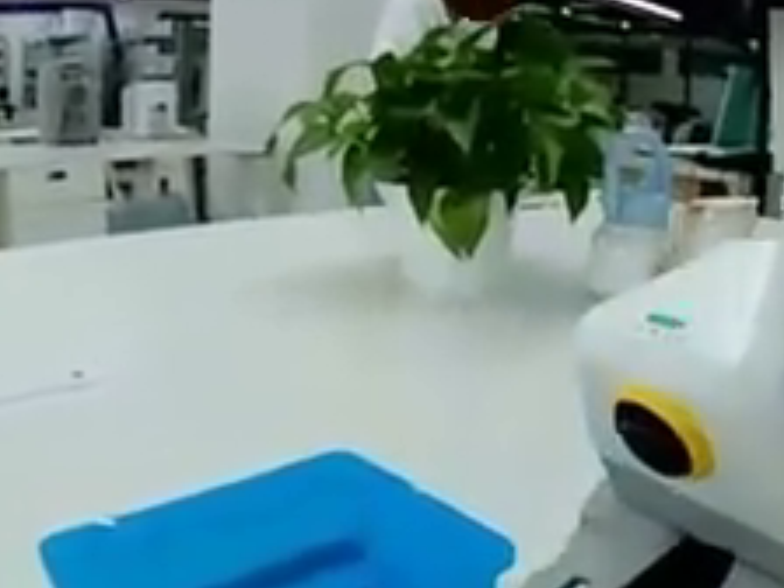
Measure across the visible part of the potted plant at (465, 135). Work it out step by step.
True size: about 33.5 cm
Edge pixels: (344, 184), (610, 78)
Size in pixels = sqrt((610 - 344)^2 + (184 - 78)^2) = 286 px
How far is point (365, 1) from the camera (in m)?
3.08
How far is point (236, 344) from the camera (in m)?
0.68
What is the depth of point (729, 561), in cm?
15.5
